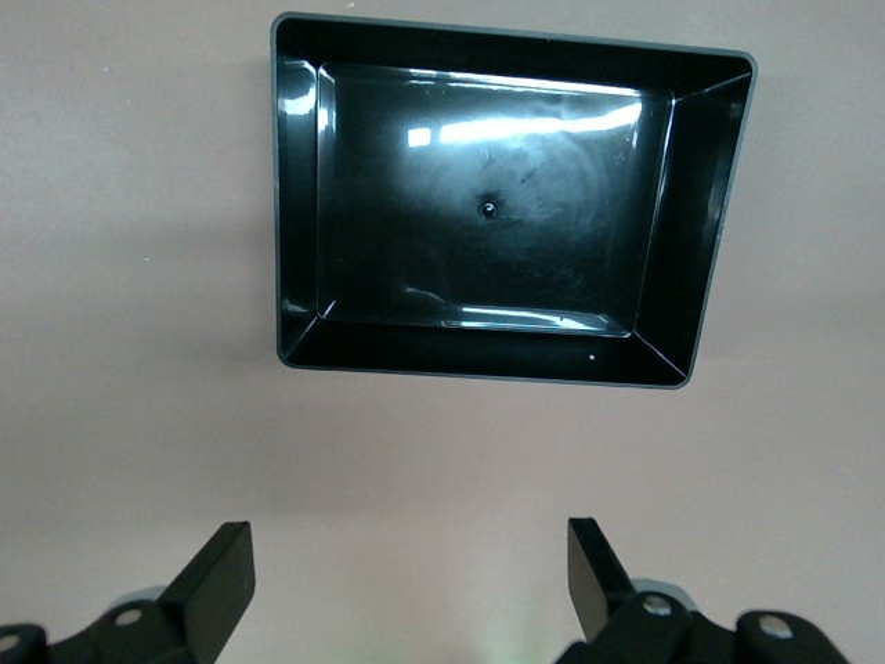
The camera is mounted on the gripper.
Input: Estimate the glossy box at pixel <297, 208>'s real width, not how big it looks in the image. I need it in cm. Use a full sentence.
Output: For the glossy box at pixel <297, 208>, the width is 32.7 cm.
